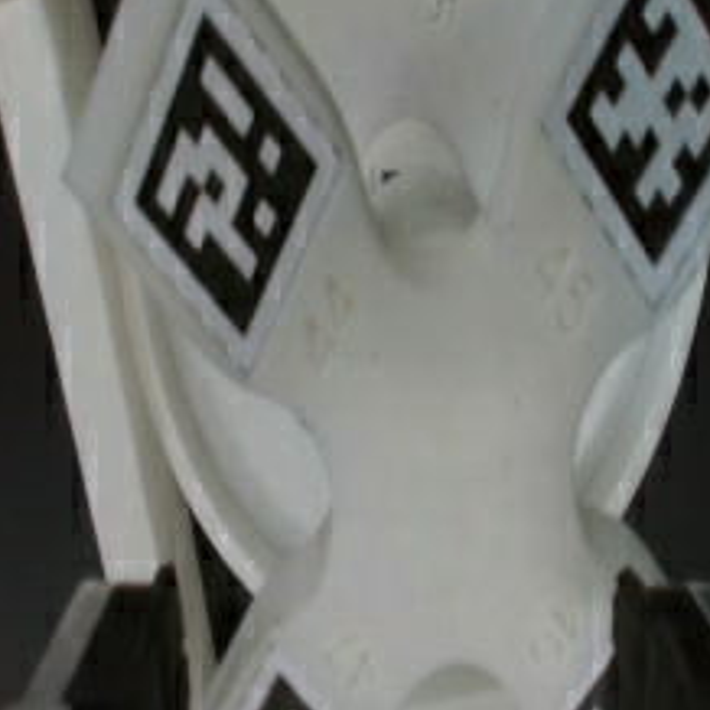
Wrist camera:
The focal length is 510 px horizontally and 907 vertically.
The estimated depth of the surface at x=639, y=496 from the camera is 0.213 meters.
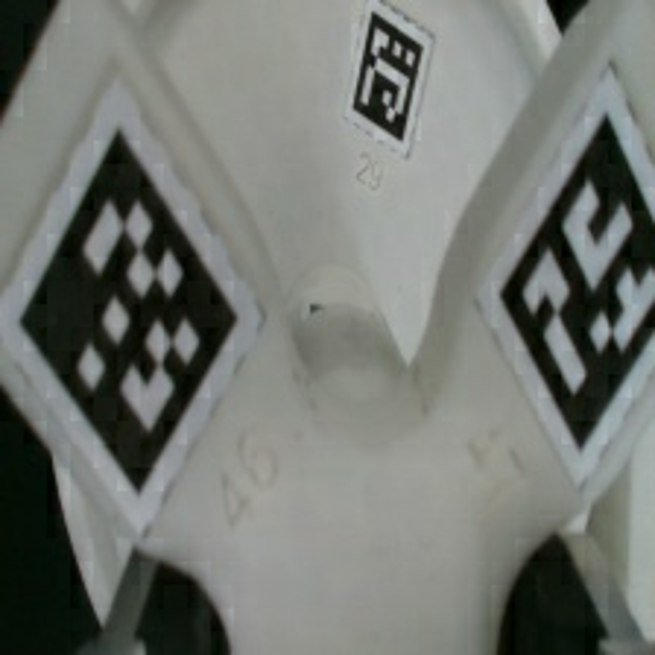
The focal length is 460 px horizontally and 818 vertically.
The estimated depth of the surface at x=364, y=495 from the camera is 0.066 meters.
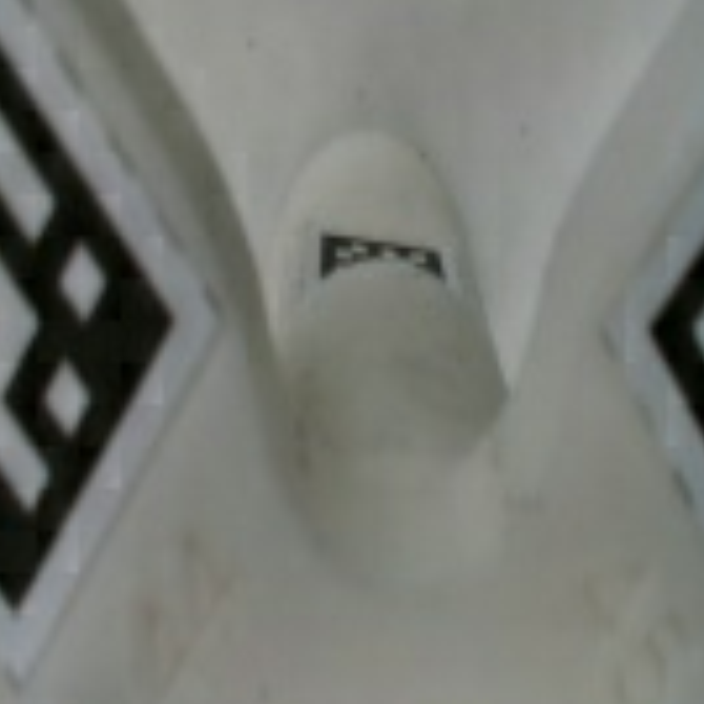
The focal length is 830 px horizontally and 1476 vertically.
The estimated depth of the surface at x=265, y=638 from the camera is 0.067 meters.
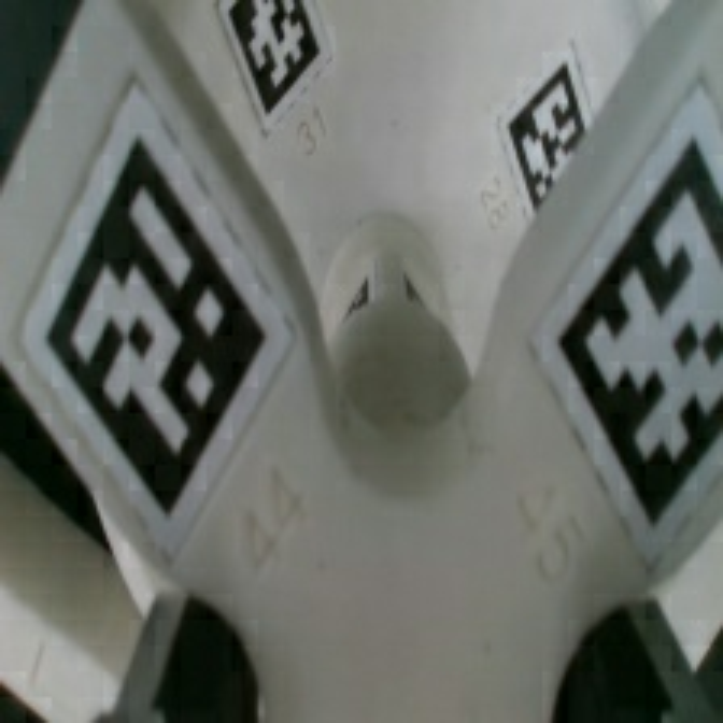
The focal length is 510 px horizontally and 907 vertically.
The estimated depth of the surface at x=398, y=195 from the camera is 0.169 meters.
